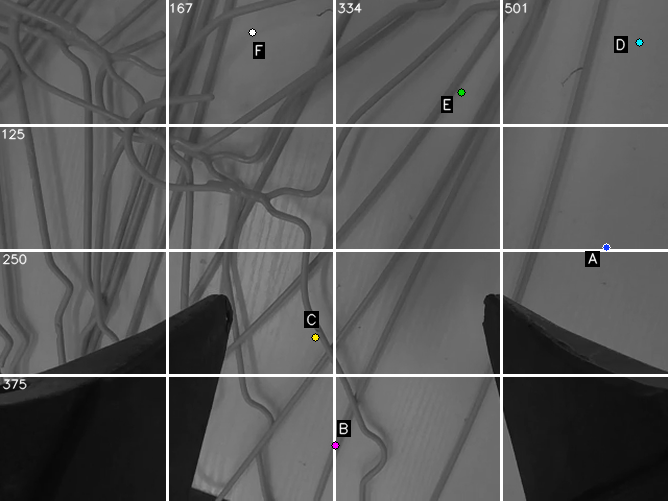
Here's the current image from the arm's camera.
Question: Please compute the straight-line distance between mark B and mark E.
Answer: About 22.1 cm.

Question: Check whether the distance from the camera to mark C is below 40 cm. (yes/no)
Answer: Yes.

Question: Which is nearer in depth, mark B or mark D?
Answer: Mark D.

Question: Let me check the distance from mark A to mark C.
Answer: About 17.1 cm.

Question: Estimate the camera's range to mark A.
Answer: About 23.4 cm.

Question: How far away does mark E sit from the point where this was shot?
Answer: About 23.9 cm.

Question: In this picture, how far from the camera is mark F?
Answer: About 25.8 cm.

